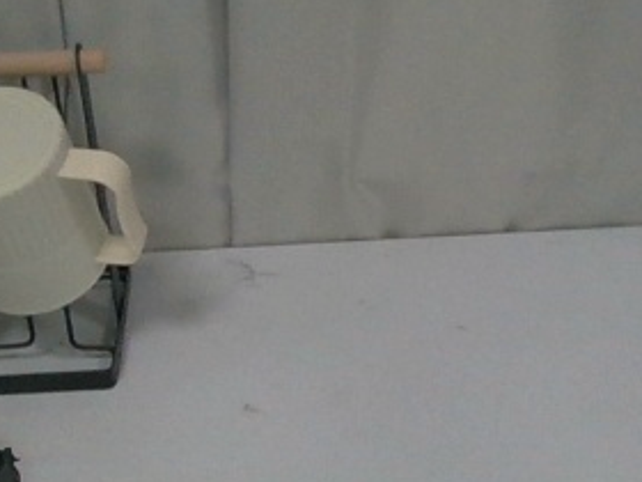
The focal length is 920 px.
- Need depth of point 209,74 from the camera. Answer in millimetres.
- Relative to the camera, point 209,74 sits at a depth of 552 mm.
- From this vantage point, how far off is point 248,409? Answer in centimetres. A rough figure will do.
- The distance between the lens and point 248,409 is 49 cm.
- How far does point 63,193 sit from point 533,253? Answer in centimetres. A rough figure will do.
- The actual distance between point 533,253 and point 63,193 is close to 34 cm.
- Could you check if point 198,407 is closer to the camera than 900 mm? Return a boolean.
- True
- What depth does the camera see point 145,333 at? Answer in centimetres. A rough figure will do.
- Relative to the camera, point 145,333 sits at a depth of 55 cm.
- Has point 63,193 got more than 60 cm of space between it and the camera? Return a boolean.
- False
